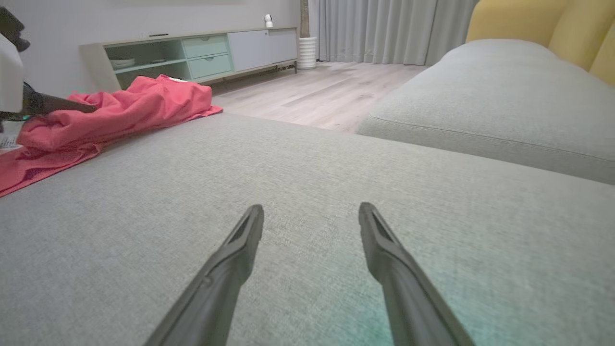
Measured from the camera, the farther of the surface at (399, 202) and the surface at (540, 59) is the surface at (540, 59).
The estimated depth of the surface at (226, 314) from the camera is 70 millimetres.
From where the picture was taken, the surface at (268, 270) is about 130 millimetres away.
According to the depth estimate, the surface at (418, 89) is 559 millimetres from the camera.
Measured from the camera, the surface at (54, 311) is 121 millimetres away.
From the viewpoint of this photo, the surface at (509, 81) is 560 millimetres away.
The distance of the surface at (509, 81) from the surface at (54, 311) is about 838 millimetres.
